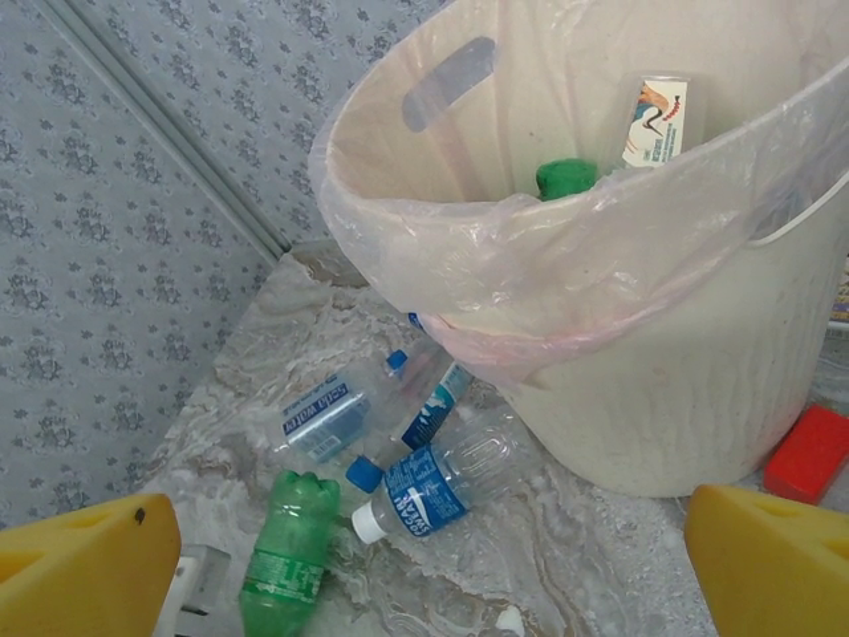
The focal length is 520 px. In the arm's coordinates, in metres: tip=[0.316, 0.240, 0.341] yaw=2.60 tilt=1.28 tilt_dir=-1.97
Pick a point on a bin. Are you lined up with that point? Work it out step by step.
Bin: at (663, 385)
Going straight down, the gripper lands: below the picture
Gap right in the picture ≈ 0.055 m
Gap up in the picture ≈ 0.112 m
Picture right, in the arm's axes = (cos(yaw), sin(yaw)) = (cos(2.60), sin(2.60)) = (-0.857, 0.516)
Picture up, in the arm's axes = (-sin(yaw), cos(yaw)) = (-0.516, -0.857)
Move = gap right × picture right + gap up × picture up = 0.055 × (-0.857, 0.516) + 0.112 × (-0.516, -0.857) = (-0.105, -0.068) m
Target = tip + move = (0.316, 0.240) + (-0.105, -0.068) = (0.211, 0.172) m
Distance to move = √((-0.105)² + (-0.068)²) = 0.125 m
Lined up (within 0.02 m)? 0.125 ≥ 0.02, so no
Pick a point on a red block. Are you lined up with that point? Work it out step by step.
Red block: at (808, 455)
Going straight down, the gripper lands: below the picture
Gap right in the picture ≈ 0.129 m
Gap up in the picture ≈ 0.129 m
Picture right, in the arm's axes = (cos(yaw), sin(yaw)) = (cos(2.60), sin(2.60)) = (-0.857, 0.516)
Picture up, in the arm's axes = (-sin(yaw), cos(yaw)) = (-0.516, -0.857)
Move = gap right × picture right + gap up × picture up = 0.129 × (-0.857, 0.516) + 0.129 × (-0.516, -0.857) = (-0.177, -0.044) m
Target = tip + move = (0.316, 0.240) + (-0.177, -0.044) = (0.139, 0.196) m
Distance to move = √((-0.177)² + (-0.044)²) = 0.182 m
Lined up (within 0.02 m)? 0.182 ≥ 0.02, so no
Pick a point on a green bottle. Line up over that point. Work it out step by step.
Green bottle: at (285, 559)
Going straight down, the gripper lands: below the picture
Gap right in the picture ≈ -0.255 m
Gap up in the picture ≈ 0.125 m
Picture right, in the arm's axes = (cos(yaw), sin(yaw)) = (cos(2.60), sin(2.60)) = (-0.857, 0.516)
Picture up, in the arm's axes = (-sin(yaw), cos(yaw)) = (-0.516, -0.857)
Move = gap right × picture right + gap up × picture up = -0.255 × (-0.857, 0.516) + 0.125 × (-0.516, -0.857) = (0.154, -0.239) m
Target = tip + move = (0.316, 0.240) + (0.154, -0.239) = (0.470, 0.001) m
Distance to move = √(0.154² + (-0.239)²) = 0.284 m
Lined up before moving (within 0.02 m)? 0.284 ≥ 0.02, so no
